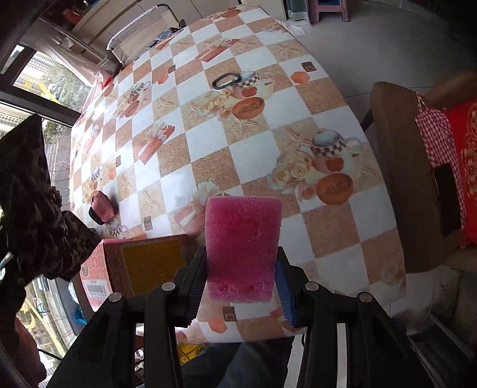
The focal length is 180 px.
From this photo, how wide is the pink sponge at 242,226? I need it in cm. It measures about 4.2 cm.
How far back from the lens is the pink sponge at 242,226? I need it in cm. I'd estimate 10.4 cm.
